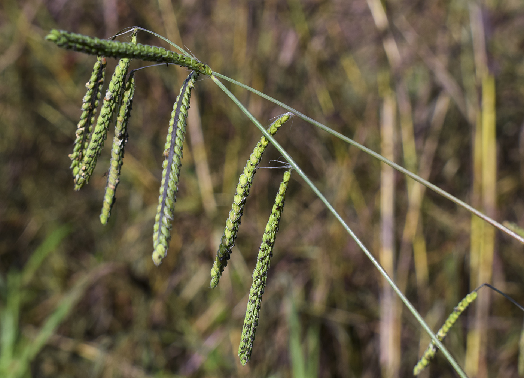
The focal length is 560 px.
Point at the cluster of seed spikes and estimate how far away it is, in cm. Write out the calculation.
Location: (171, 155)
Endpoints: (53, 29), (263, 291)
Span in the image = √((263 - 53)² + (291 - 29)²) = 336 px
True span ≈ 12.0 cm
Distance = focal length · true span / span in the image = 560 · 12.0 / 336 = 20.0 cm
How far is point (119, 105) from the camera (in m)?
0.210
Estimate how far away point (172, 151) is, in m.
0.186
